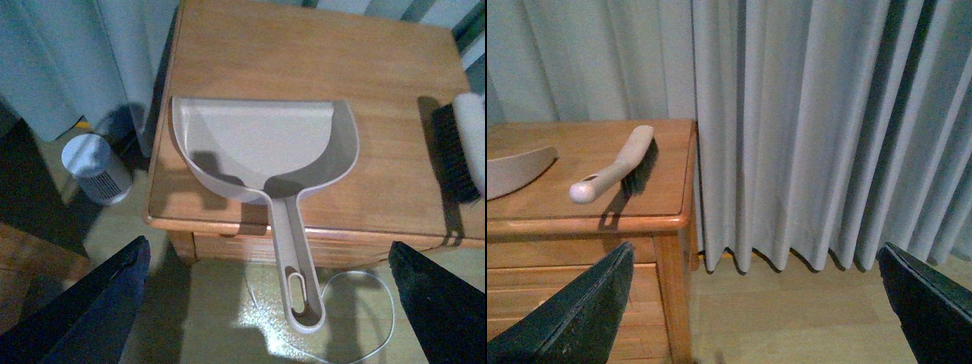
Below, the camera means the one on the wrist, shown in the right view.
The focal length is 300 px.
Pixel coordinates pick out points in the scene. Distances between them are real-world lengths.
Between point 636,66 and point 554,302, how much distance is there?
0.72 meters

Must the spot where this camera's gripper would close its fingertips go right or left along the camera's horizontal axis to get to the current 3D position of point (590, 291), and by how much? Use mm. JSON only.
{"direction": "left", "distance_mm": 43}

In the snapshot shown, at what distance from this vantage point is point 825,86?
705 millimetres

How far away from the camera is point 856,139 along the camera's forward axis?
776 millimetres

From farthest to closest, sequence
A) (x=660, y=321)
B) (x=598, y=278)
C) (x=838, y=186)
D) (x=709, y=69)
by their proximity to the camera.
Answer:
(x=838, y=186)
(x=709, y=69)
(x=660, y=321)
(x=598, y=278)

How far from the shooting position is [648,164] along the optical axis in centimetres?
53.3

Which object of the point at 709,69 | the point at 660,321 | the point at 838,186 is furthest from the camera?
the point at 838,186

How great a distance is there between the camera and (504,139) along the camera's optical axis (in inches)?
25.32

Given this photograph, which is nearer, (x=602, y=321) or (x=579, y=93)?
(x=602, y=321)

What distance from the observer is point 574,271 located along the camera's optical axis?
0.45 m

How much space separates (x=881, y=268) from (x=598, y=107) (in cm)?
75.3

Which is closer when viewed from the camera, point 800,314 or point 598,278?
point 598,278

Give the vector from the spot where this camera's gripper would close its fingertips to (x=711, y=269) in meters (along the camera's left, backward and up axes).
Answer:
(0.062, -0.848, -0.243)

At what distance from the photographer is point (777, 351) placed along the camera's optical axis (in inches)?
29.41

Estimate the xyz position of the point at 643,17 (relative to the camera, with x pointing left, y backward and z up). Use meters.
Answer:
(0.185, -0.649, 0.365)

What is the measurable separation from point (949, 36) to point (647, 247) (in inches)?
29.30

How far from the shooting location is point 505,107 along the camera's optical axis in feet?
2.35

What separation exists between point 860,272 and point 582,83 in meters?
0.97

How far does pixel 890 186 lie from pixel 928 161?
108mm

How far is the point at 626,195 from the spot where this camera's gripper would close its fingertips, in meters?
0.38

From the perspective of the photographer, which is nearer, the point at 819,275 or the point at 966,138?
the point at 966,138

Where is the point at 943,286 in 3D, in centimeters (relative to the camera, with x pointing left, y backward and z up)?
(-5.5, -7.7, -2.6)

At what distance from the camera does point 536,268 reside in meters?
0.44

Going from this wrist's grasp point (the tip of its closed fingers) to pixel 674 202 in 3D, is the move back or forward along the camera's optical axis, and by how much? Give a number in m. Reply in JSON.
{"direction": "forward", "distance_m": 0.335}

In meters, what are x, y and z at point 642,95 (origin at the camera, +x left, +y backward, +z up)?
(0.213, -0.736, 0.220)

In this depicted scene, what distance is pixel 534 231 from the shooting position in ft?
1.30

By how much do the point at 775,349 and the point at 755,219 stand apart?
0.35m
